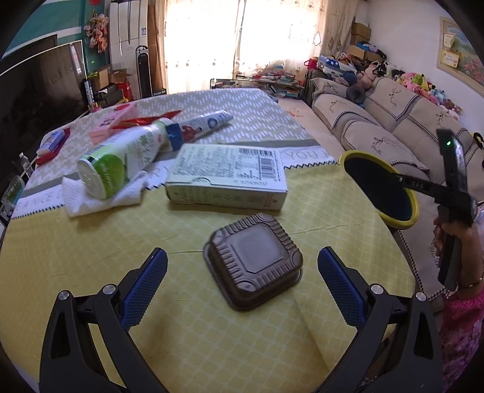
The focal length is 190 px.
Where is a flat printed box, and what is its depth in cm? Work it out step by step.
Pixel: (227, 175)
Edges: (170, 171), (285, 181)
Apparent span = √((285 − 170)² + (181 − 171)²) = 115 px
Real span ≈ 11.1 cm
Distance from the camera = focal length × real span / apparent span = 190 × 11.1 / 115 = 18.3 cm
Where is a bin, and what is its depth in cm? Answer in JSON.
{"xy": [381, 184], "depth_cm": 40.4}
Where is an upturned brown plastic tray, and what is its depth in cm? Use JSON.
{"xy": [253, 260], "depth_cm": 11.7}
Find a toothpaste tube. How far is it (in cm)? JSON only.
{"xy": [206, 124], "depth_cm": 26.7}
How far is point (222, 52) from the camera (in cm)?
200.3
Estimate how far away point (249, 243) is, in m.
0.124
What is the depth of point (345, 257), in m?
0.159
